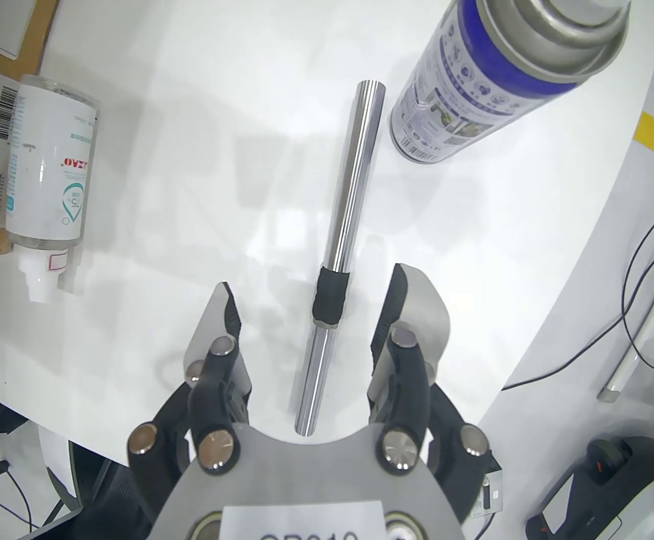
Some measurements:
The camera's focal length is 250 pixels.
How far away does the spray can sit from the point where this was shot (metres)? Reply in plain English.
The camera sees the spray can at a depth of 0.062 metres.

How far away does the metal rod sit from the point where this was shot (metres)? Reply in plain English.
The camera sees the metal rod at a depth of 0.139 metres.

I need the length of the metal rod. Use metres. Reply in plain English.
The actual length of the metal rod is close to 0.229 metres.

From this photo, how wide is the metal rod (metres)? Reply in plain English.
From the image, the width of the metal rod is estimated at 0.016 metres.

